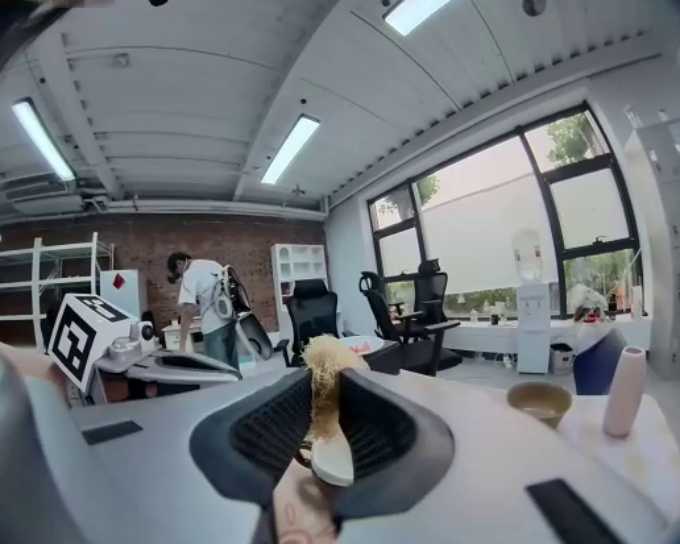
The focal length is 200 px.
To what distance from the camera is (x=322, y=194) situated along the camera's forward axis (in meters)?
3.750

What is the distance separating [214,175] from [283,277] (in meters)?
1.933

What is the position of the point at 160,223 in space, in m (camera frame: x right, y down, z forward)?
(-2.737, -0.755, 2.335)

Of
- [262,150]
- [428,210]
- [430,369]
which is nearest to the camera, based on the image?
[430,369]

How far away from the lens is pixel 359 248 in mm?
3424

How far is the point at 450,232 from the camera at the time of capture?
8.384 ft

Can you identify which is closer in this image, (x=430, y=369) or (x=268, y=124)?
(x=430, y=369)

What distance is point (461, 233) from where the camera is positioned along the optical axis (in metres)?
2.422

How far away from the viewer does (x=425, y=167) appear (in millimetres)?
2580

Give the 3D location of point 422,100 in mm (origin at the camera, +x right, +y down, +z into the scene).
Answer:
(910, -1836, 1680)

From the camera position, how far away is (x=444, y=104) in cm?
171.9

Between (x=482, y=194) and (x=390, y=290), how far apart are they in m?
2.063

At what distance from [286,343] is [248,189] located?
8.546 feet

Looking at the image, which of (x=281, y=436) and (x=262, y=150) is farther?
(x=262, y=150)

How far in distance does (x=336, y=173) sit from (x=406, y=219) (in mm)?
1354

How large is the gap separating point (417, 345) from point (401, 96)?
2.432 m

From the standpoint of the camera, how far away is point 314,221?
4.023 m

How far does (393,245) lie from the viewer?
329.6 cm

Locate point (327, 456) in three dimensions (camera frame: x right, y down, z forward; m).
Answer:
(-0.016, 0.293, 0.249)

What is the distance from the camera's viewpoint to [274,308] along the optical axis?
328.4cm

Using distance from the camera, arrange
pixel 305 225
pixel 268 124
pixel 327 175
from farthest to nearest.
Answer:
1. pixel 305 225
2. pixel 327 175
3. pixel 268 124

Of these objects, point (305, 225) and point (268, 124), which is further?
point (305, 225)

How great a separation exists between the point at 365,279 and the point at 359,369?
1364 millimetres
